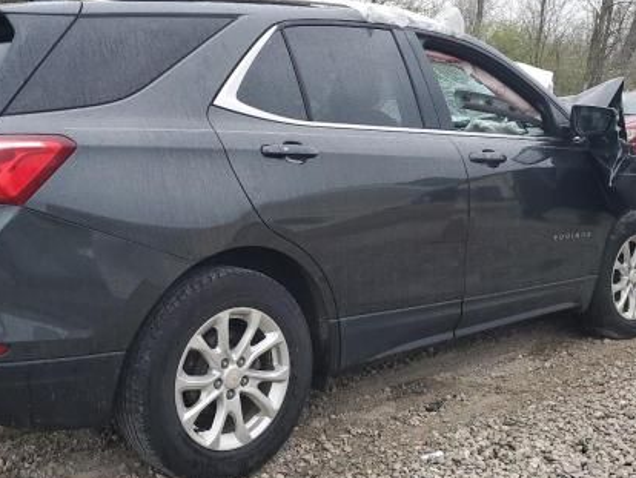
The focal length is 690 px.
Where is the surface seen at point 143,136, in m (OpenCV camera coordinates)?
(-0.58, -0.34, 2.29)

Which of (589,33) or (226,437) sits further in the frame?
(589,33)

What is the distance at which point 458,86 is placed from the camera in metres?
3.60

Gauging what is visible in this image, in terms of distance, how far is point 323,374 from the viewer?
117 inches

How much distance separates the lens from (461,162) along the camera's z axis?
3.26 metres

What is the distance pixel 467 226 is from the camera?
3.28 m

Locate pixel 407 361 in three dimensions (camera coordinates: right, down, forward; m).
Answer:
(0.49, 0.68, 3.88)

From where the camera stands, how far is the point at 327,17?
302cm

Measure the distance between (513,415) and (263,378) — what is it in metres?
1.33

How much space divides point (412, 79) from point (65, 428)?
6.97 ft

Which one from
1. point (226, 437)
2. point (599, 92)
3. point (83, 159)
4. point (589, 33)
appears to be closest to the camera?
point (83, 159)

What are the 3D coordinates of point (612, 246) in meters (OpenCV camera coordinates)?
(1.70, 0.05, 4.19)

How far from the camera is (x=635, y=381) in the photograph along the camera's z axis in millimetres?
3716

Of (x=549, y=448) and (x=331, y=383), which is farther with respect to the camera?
(x=331, y=383)

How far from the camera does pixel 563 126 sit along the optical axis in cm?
392

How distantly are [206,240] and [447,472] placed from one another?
1322 mm

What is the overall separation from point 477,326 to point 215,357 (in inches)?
60.9

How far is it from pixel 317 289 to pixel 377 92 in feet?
3.09

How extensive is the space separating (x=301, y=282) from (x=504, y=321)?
1355mm

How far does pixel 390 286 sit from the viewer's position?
302 centimetres

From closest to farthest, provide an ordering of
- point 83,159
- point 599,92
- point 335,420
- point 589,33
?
point 83,159 → point 335,420 → point 599,92 → point 589,33

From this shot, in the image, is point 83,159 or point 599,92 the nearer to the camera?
point 83,159

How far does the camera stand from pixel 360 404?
11.0 feet
